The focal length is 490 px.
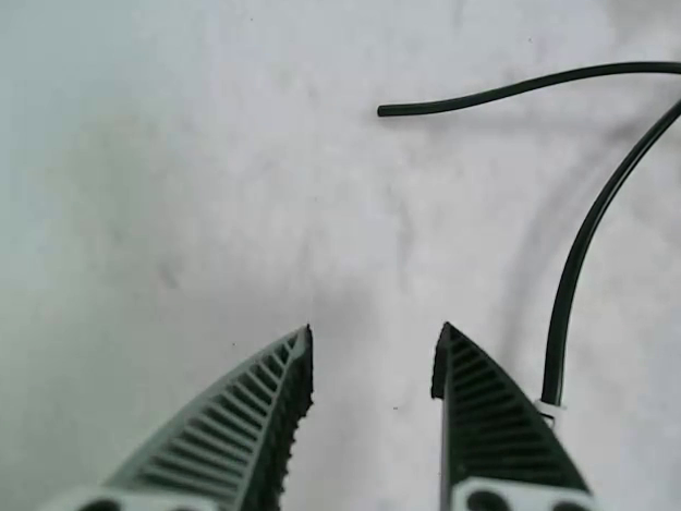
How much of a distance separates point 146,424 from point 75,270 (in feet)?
0.211

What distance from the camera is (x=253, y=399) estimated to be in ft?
0.328

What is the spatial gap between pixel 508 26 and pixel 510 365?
0.113 metres

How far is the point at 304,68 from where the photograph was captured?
18.2 centimetres

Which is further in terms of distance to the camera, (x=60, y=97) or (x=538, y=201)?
(x=60, y=97)

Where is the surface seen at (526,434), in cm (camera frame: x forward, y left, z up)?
(9.3, -3.5, -3.4)

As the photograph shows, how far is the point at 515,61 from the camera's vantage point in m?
0.166

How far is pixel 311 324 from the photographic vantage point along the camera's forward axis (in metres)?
0.167

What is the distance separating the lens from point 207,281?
177 mm

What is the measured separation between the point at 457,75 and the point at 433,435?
0.119m

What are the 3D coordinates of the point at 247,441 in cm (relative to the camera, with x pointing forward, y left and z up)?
(9.0, 1.7, -3.4)

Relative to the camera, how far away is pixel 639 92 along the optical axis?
0.513 feet

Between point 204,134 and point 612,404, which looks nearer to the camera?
point 612,404

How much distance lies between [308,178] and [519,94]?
0.250 feet

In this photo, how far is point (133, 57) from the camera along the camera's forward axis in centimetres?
19.7

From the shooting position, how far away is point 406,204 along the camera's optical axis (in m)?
0.166

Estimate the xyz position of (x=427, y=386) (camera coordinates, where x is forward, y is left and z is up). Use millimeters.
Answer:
(156, -28, -41)

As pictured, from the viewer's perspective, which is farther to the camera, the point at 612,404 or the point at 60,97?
the point at 60,97

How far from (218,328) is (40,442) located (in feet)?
0.260

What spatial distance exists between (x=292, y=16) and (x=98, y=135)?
89 millimetres

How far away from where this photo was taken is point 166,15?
19.7 centimetres
